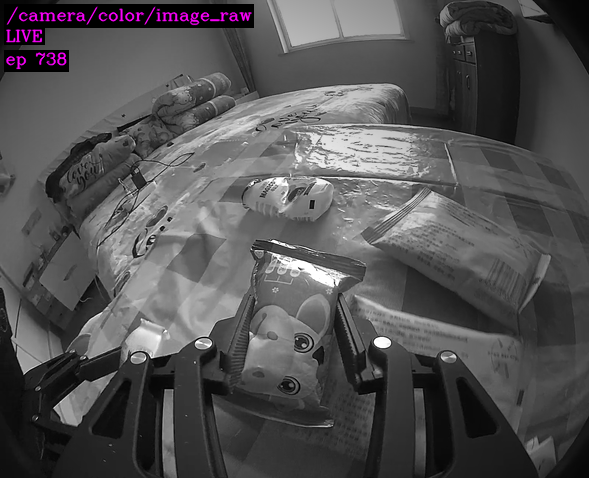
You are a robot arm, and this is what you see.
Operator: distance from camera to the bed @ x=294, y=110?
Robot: ~924 millimetres
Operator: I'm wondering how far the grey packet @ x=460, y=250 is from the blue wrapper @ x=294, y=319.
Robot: ~112 millimetres
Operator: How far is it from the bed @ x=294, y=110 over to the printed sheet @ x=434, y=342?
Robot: ~1071 millimetres
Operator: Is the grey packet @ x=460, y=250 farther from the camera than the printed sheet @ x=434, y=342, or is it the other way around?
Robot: the grey packet
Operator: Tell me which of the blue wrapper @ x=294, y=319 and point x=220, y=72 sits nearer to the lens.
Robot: the blue wrapper @ x=294, y=319
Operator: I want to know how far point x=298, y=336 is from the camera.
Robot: ~98 millimetres
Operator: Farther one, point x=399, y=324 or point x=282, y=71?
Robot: point x=282, y=71
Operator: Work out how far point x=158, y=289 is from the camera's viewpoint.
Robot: ~201 millimetres
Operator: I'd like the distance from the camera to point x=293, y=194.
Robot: ~215 millimetres
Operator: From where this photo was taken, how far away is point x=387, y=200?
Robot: ~201 millimetres
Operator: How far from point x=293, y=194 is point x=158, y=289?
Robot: ~170 millimetres
